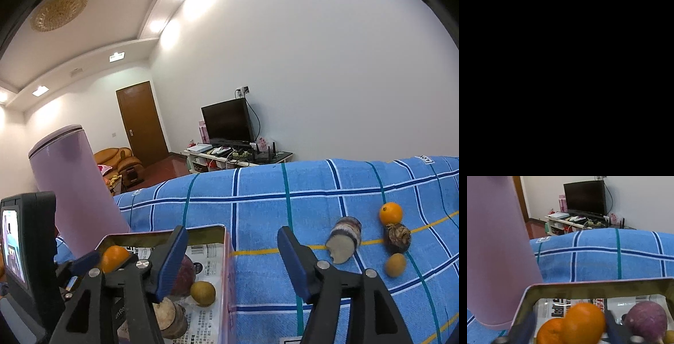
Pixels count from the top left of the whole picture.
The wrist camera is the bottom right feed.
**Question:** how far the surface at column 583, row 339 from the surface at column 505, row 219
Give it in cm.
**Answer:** roughly 13.5 centimetres

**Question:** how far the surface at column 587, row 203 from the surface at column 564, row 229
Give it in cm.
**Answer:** roughly 54.9 centimetres

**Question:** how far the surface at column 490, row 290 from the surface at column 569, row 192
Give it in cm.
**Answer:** roughly 203.5 centimetres

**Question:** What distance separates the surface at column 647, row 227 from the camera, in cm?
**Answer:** roughly 125.3 centimetres

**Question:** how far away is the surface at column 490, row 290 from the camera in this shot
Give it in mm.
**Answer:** roughly 132 millimetres

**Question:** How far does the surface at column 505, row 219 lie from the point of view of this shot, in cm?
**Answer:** roughly 12.8 centimetres

